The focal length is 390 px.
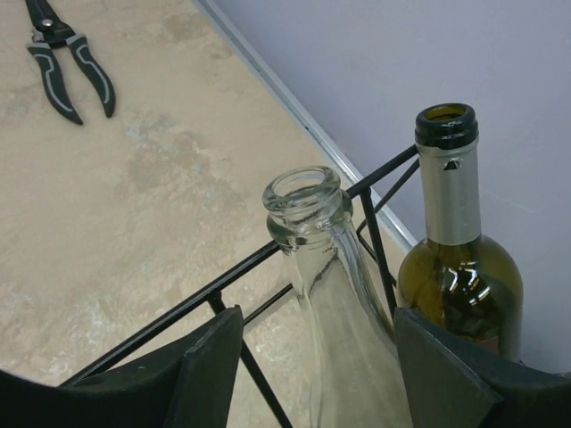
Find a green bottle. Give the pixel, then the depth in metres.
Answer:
(461,277), 0.199 metres

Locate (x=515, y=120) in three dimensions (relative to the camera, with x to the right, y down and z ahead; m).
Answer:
(0.181, -0.074, 0.289)

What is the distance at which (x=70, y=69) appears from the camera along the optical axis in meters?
0.42

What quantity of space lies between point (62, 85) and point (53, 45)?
0.05 metres

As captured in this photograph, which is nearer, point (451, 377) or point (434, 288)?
point (451, 377)

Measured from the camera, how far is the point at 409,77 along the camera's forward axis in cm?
35.3

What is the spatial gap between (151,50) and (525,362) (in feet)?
1.81

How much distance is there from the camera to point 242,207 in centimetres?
39.4

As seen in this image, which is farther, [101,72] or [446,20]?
[101,72]

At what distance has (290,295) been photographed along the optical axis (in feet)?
1.19

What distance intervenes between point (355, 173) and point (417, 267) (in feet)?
0.82

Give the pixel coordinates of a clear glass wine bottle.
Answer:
[333,295]

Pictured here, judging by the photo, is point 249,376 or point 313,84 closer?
point 249,376

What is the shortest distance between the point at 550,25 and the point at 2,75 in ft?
1.57

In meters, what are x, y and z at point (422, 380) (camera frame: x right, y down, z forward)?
(0.038, 0.046, 0.103)

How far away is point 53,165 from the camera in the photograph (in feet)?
1.24

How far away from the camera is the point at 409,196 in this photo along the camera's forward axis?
43.0 centimetres

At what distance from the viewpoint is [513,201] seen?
32.6cm

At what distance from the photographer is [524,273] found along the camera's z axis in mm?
353
